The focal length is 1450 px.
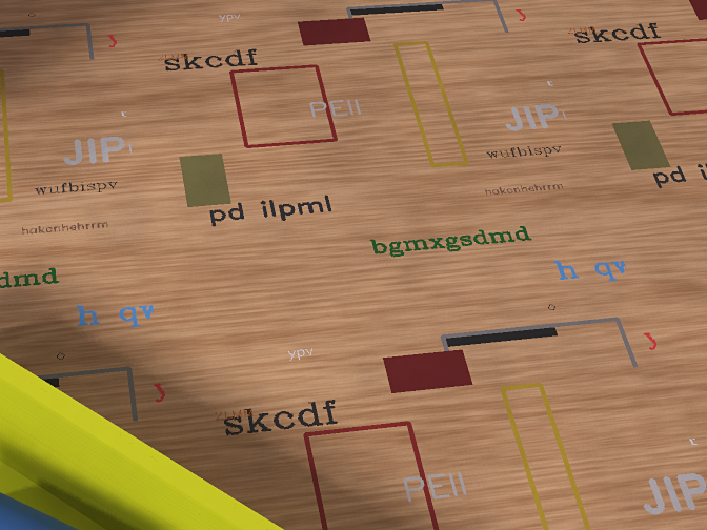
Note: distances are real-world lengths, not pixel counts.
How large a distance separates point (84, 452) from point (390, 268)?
0.693 feet

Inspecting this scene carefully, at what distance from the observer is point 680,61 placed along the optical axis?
2.805ft

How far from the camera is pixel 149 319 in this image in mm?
699

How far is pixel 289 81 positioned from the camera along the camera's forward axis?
0.813 meters

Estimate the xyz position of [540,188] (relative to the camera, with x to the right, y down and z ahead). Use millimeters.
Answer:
(100, -41, 779)

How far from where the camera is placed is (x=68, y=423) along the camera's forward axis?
1.878ft

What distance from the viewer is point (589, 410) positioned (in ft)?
2.263

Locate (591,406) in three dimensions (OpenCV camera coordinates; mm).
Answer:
(113, 67, 692)

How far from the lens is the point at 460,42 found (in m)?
0.847

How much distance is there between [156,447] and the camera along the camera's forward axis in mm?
654

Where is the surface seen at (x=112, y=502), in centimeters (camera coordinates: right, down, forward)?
(-10.0, 9.9, 59.9)

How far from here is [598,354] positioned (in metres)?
0.712

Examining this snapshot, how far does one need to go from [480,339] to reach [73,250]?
20.7 cm

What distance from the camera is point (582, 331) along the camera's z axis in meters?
0.720

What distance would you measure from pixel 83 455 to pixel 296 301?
0.164 meters
